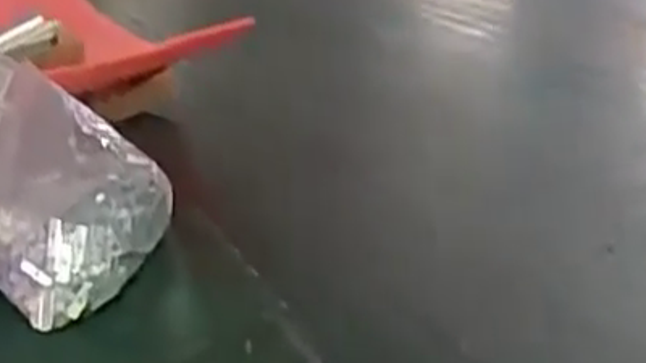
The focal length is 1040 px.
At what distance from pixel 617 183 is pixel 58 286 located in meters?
0.392

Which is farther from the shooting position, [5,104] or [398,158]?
[398,158]

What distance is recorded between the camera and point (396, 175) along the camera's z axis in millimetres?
838

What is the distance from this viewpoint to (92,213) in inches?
24.90

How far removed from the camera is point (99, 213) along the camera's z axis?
0.633 metres

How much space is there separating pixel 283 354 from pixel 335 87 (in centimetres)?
41.7

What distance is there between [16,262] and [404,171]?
0.331 meters

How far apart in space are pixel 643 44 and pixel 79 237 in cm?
69.4

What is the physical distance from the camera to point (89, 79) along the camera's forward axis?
0.866m

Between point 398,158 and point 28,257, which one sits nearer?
point 28,257

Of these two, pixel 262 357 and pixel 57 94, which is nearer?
pixel 262 357

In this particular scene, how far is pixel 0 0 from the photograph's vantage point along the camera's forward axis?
113.4 cm

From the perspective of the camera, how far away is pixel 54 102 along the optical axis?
63.1 centimetres

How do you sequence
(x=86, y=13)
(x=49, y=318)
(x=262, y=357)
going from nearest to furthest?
(x=262, y=357), (x=49, y=318), (x=86, y=13)

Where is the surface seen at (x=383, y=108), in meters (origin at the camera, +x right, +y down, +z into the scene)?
(0.050, -0.061, 0.872)

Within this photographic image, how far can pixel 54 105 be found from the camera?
0.632 meters

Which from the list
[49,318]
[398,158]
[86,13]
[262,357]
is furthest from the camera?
[86,13]

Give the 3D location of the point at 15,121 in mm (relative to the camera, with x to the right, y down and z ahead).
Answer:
(-196, -38, 653)

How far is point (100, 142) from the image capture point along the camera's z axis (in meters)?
0.637

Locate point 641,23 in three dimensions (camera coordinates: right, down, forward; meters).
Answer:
(0.329, -0.164, 1.094)

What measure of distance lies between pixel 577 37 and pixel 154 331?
719mm

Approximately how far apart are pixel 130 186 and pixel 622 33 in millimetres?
664

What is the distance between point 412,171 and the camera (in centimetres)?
82.4
